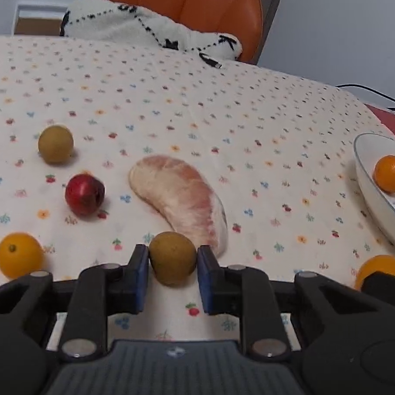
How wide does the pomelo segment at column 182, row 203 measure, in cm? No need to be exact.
4 centimetres
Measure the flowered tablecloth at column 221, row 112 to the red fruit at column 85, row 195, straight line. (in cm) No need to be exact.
21 centimetres
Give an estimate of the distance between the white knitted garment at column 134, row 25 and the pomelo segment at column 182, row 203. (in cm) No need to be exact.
67 centimetres
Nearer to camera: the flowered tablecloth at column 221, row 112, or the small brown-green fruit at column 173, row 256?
The small brown-green fruit
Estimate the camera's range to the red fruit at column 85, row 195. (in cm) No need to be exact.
18 centimetres
